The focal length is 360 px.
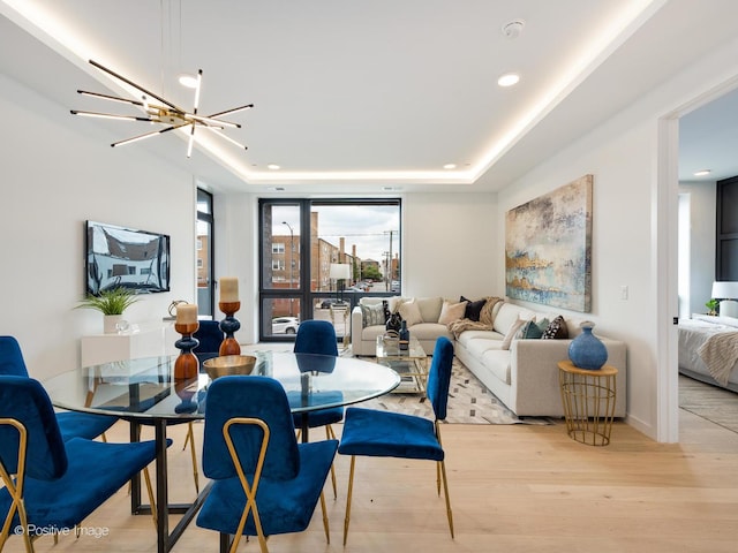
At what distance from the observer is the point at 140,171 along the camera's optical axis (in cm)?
387

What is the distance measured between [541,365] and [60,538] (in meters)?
3.15

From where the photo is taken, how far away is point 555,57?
2482 mm

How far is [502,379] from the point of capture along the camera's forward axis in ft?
10.6

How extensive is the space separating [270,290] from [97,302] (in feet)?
10.7

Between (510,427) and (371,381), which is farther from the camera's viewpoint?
(510,427)

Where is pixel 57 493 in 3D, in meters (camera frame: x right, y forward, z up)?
(-1.14, 1.32, -0.80)

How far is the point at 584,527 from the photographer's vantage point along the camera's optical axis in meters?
1.78

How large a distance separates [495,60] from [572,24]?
19.4 inches

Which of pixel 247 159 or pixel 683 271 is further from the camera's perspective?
pixel 683 271

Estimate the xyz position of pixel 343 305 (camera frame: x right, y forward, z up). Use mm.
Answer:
(-446, 6203, -505)

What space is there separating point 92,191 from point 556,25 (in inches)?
150

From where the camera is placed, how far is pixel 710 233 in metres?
5.57

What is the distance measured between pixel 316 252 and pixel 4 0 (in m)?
4.62

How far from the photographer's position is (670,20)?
1856mm

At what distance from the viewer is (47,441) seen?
1199 millimetres

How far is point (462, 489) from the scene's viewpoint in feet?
6.86

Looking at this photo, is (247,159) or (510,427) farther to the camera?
(247,159)

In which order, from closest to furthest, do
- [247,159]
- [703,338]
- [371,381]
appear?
[371,381] → [703,338] → [247,159]

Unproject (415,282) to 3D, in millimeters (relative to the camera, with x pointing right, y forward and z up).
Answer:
(777, 6008, -106)

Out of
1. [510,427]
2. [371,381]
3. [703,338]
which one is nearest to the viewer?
[371,381]

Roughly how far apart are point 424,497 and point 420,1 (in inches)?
108

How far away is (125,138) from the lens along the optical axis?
3.56 metres
